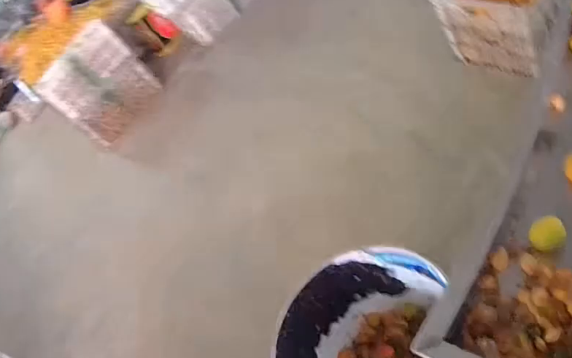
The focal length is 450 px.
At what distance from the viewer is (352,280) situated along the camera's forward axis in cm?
77.3

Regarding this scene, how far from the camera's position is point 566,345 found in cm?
39.5

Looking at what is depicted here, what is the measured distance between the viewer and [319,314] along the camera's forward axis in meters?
0.772

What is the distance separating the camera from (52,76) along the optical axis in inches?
93.34

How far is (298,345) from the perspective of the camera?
2.442 feet

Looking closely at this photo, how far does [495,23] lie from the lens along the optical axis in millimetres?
1055

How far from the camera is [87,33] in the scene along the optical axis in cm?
224.0
